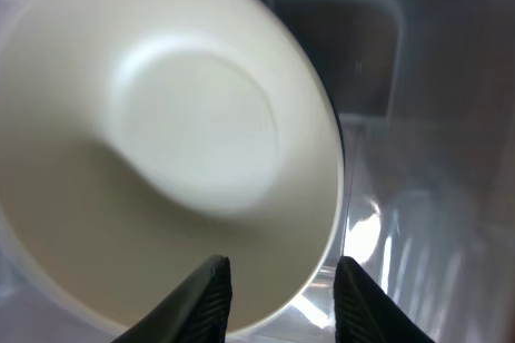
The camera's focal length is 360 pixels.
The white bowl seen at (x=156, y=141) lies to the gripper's left.
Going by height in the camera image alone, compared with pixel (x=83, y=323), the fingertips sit higher.
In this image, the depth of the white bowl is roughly 0.231 m.
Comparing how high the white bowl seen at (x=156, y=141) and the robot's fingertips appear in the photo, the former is higher.
